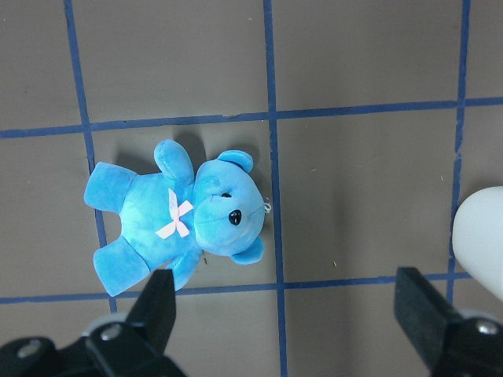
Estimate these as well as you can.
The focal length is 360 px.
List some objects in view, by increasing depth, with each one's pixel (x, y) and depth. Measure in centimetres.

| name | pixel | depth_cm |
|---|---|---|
| blue teddy bear | [170, 215] | 41.2 |
| white rounded object | [477, 238] | 42.7 |

